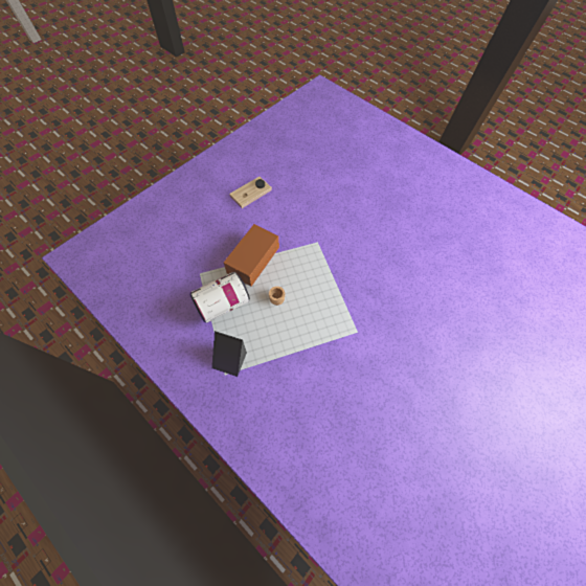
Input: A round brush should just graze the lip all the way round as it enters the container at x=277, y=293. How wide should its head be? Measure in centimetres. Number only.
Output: 2.7
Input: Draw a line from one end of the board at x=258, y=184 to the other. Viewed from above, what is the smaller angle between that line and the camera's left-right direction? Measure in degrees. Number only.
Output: 41
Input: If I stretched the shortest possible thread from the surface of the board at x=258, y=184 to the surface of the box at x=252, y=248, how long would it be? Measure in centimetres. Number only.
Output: 9.8
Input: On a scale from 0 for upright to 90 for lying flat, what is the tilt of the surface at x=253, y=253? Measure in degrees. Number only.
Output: 90
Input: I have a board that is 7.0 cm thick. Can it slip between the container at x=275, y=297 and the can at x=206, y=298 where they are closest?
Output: No
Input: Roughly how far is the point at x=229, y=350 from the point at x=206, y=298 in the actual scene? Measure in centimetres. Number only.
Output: 11.7
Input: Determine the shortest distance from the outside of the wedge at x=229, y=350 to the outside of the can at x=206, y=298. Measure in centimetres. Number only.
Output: 4.8
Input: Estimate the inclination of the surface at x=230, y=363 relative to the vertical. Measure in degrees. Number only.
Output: 31
